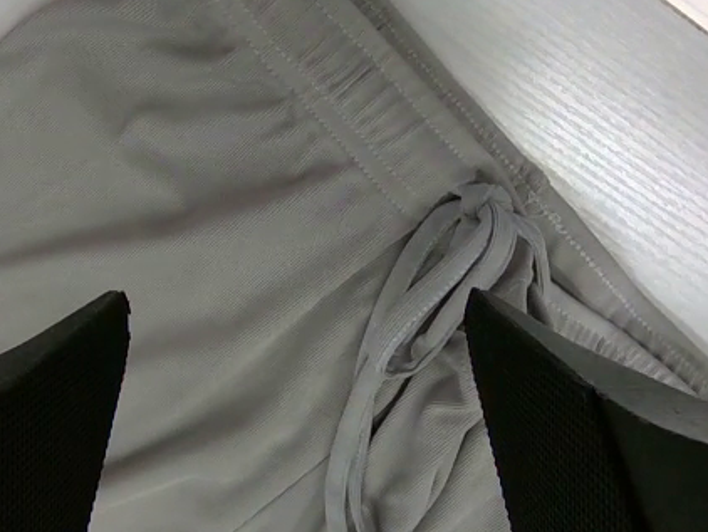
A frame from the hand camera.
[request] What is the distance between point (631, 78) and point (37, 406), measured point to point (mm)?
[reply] 204
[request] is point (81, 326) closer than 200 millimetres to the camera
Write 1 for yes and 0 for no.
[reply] 1
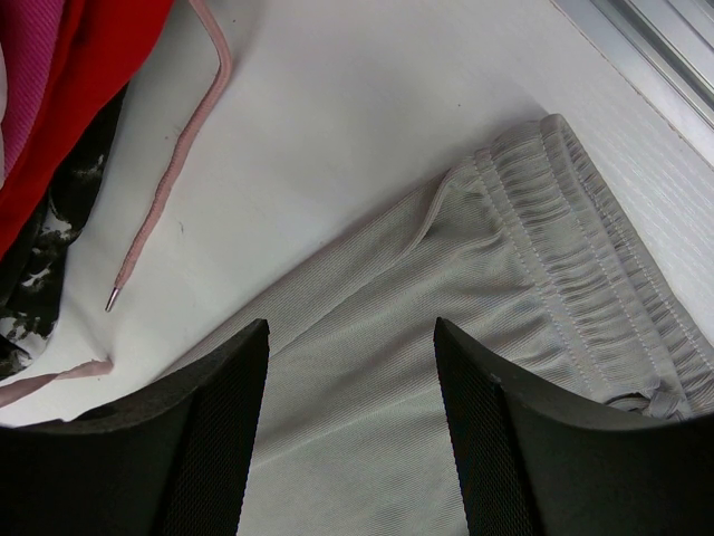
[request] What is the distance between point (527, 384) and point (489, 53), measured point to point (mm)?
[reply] 139
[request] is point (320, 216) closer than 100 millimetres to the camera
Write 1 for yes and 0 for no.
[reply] 0
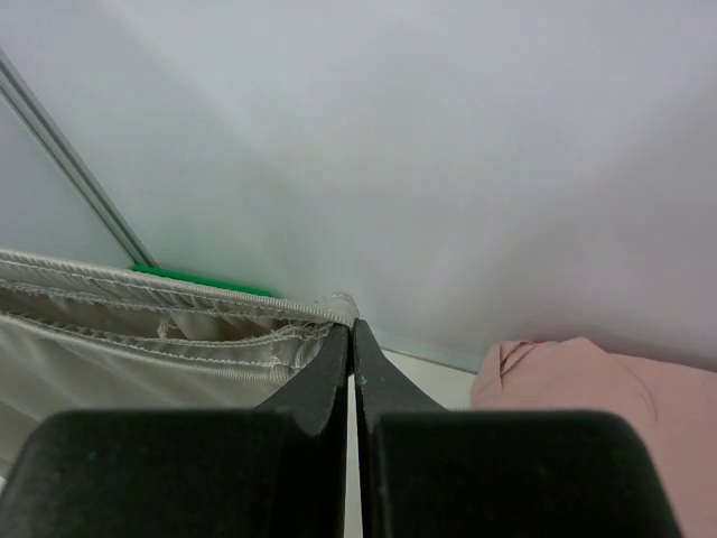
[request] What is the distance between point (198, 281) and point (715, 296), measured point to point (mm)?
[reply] 831
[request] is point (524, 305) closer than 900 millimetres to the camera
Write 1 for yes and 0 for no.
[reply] 1
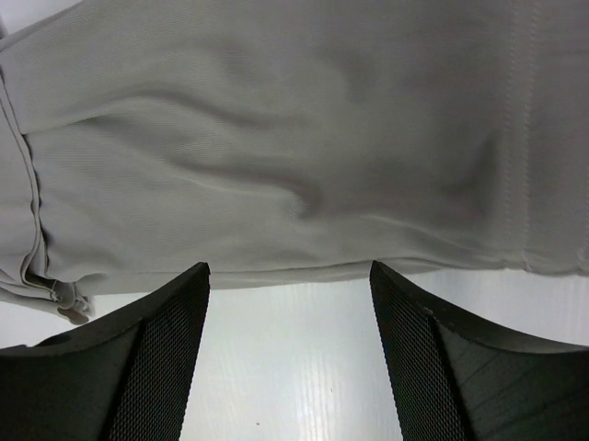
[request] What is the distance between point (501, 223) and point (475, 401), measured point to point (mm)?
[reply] 137
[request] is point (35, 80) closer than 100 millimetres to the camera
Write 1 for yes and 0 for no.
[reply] 0
